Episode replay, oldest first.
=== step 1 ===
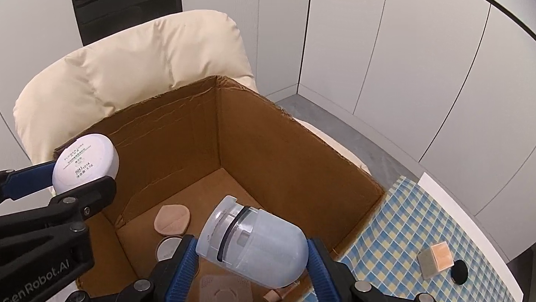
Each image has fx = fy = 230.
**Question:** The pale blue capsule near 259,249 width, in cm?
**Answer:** 3.5 centimeters

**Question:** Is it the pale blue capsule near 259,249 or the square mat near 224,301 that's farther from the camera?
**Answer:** The square mat

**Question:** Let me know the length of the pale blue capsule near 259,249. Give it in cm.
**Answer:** 5.5 centimeters

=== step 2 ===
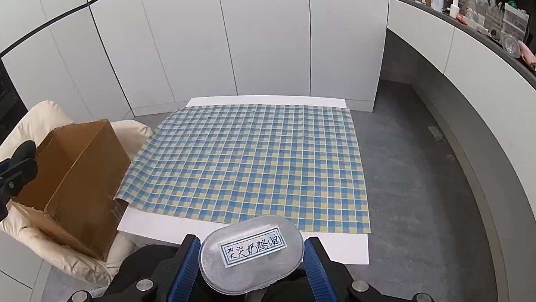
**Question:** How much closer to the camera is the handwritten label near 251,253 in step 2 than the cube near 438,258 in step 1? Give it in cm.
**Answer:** 16.8 centimeters

